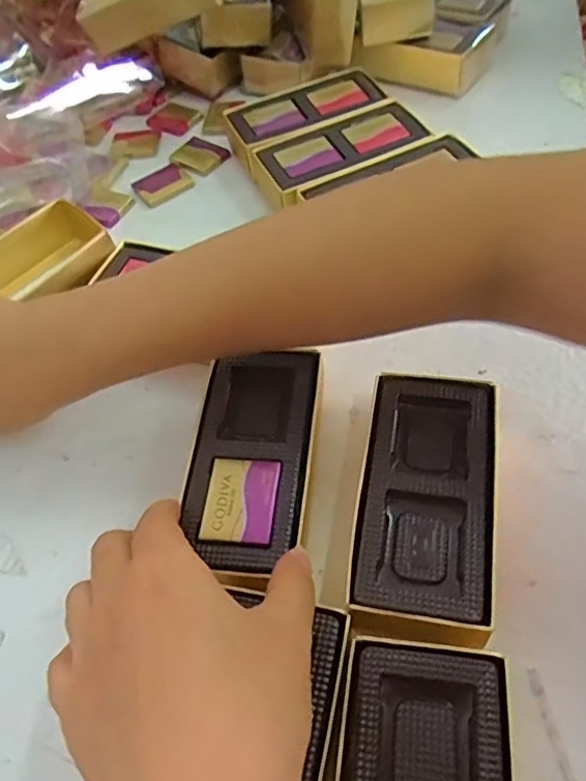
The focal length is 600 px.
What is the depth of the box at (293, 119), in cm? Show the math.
Opposite edges: (232, 151), (369, 76)
Physical size ~ 11.7 cm
Apparent size = sqrt((369 - 232)**2 + (151 - 76)**2) = 156 px
Distance = focal length * physical size / apparent size = 600 * 11.7 / 156 = 45.0 cm
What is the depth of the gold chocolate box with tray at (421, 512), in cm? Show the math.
Opposite edges: (441, 378), (417, 640)
Physical size ~ 11.7 cm
Apparent size = sqrt((441 - 417)**2 + (640 - 378)**2) = 263 px
Distance = focal length * physical size / apparent size = 600 * 11.7 / 263 = 26.7 cm
